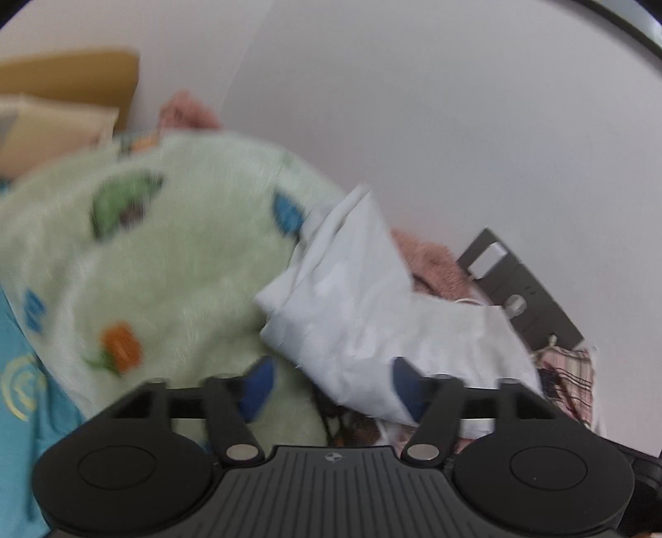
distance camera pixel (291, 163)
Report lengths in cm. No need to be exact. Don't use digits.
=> Thirty-seven centimetres.
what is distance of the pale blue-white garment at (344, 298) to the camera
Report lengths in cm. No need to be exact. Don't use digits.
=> Twenty-two centimetres.
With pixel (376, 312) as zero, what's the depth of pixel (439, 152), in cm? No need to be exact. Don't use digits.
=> Twenty-three centimetres.
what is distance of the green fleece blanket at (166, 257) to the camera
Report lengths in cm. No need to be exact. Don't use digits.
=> Twenty-two centimetres.
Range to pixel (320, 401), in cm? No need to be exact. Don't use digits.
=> Twenty-three centimetres.
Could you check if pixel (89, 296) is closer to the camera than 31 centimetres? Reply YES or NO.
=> YES.
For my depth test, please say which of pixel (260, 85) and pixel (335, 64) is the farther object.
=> Pixel (260, 85).
